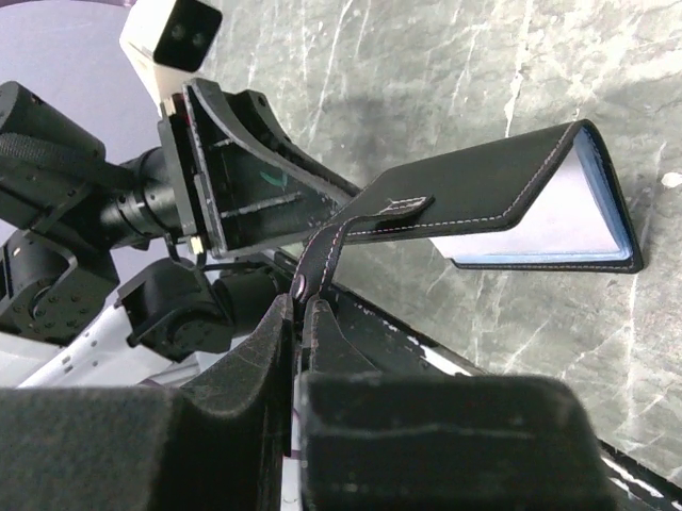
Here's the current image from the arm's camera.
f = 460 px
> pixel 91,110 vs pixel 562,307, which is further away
Of pixel 91,110 and pixel 562,307, the one farther from the camera is pixel 91,110.
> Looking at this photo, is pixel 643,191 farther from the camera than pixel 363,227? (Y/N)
Y.
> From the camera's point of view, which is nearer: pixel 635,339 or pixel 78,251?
Looking at pixel 635,339 and pixel 78,251, the camera sits closer to pixel 635,339.
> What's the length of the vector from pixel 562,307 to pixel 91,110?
The straight-line distance between pixel 562,307 and pixel 91,110 is 0.591 m.
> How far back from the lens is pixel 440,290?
Pixel 440,290 has a depth from the camera of 0.316 m.
